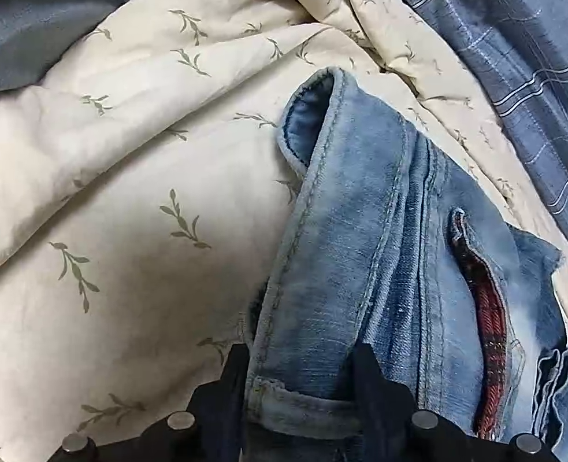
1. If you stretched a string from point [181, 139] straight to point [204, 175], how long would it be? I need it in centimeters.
2.1 centimeters
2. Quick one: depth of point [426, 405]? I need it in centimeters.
11.7 centimeters
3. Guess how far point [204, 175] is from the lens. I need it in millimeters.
155 millimeters
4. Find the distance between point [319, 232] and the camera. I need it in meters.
0.119 meters
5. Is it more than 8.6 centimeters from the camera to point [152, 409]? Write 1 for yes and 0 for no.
1
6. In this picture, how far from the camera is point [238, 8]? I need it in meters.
0.185 meters
